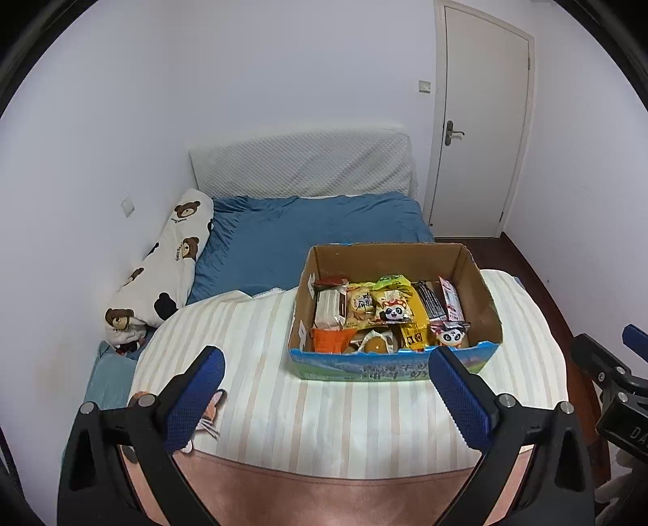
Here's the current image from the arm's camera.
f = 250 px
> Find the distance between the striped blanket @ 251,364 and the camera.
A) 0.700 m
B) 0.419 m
B)
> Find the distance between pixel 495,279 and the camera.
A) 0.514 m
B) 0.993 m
A)
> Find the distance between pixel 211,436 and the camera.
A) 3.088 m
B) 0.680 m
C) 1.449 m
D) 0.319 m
D)
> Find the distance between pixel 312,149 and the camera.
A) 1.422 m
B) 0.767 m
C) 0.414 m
A)
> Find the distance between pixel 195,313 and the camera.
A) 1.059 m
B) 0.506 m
B)
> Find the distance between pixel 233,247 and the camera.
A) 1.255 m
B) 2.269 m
A)
